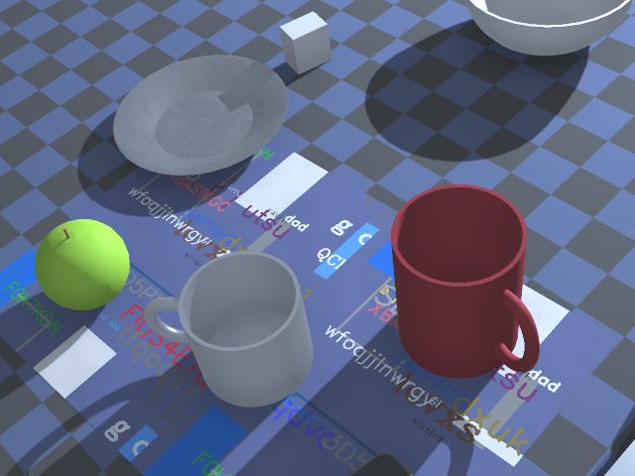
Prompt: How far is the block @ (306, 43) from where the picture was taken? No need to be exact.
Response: Approx. 35 inches

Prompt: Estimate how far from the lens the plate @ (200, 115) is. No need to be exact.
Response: Approx. 34 inches

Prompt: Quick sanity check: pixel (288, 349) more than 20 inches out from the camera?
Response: Yes

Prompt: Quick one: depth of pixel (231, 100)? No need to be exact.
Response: Approx. 35 inches

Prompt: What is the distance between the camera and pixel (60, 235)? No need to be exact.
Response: Approx. 27 inches

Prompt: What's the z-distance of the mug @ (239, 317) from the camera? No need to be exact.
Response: Approx. 28 inches

